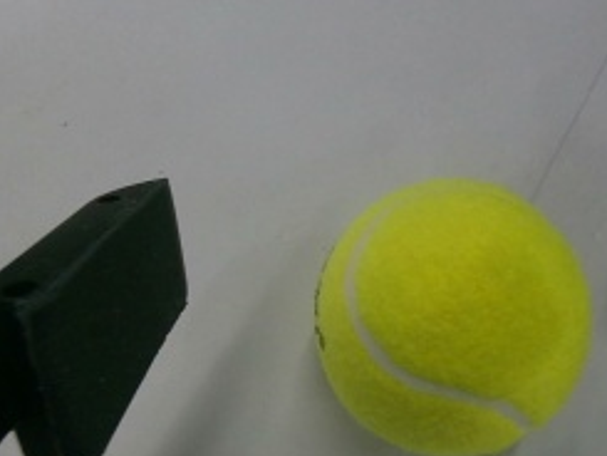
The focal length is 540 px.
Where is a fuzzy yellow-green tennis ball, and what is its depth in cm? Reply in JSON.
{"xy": [452, 308], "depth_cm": 10.4}
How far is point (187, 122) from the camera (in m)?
0.173
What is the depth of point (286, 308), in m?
0.158
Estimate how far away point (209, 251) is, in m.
0.159
